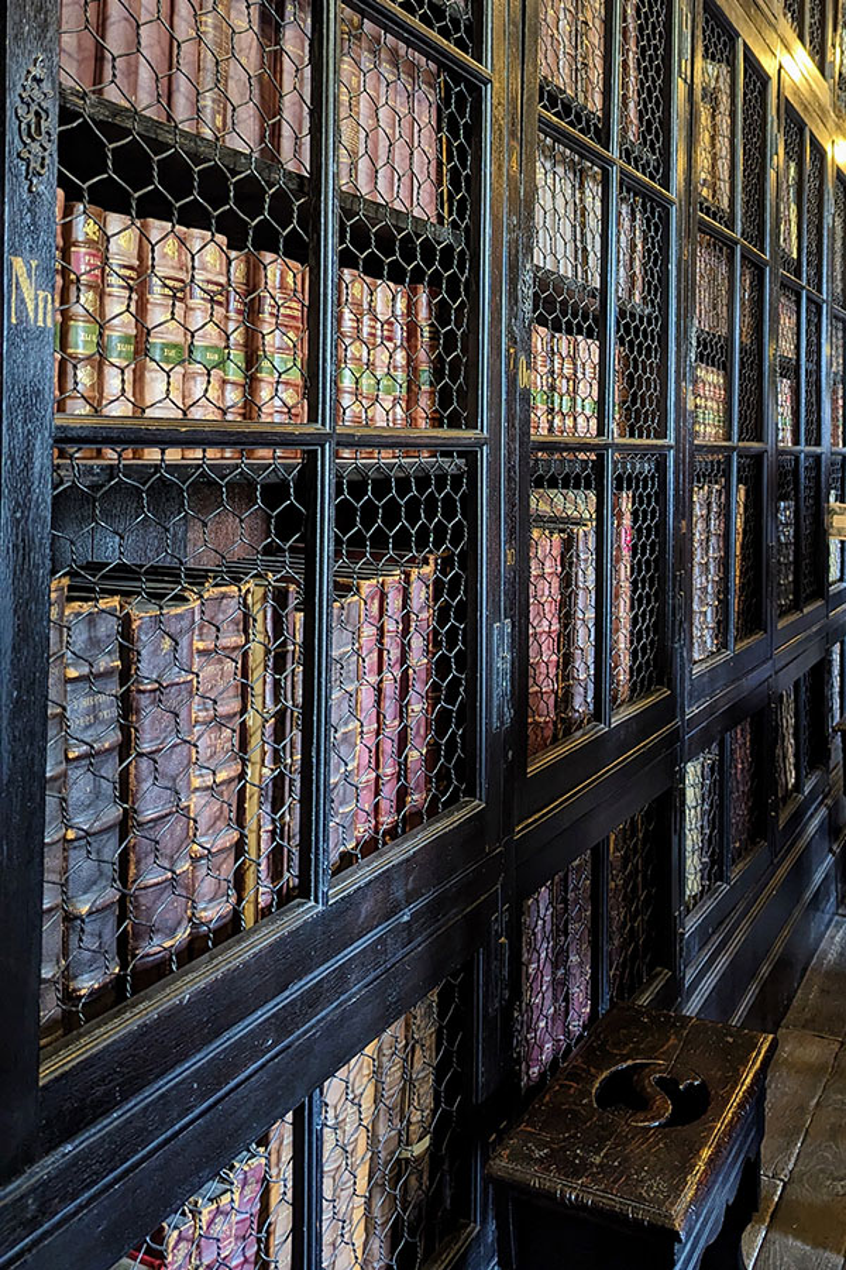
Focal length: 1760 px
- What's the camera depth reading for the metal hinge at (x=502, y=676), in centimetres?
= 210
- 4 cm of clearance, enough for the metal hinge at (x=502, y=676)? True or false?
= true
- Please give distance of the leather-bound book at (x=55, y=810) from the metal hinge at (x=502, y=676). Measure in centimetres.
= 74
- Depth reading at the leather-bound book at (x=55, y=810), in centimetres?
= 149
